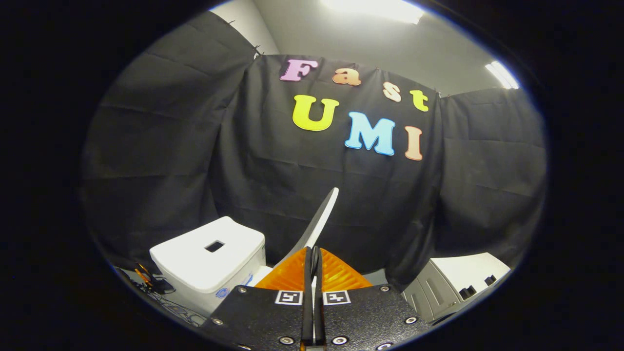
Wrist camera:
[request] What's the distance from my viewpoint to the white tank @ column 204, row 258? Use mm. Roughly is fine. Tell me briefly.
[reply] Close to 252 millimetres.
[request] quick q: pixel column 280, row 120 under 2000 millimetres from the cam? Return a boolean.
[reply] true
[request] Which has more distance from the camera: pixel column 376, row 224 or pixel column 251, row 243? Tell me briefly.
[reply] Pixel column 376, row 224 is the more distant one.
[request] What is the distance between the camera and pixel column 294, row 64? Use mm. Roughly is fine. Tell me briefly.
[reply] It's 1049 millimetres away.
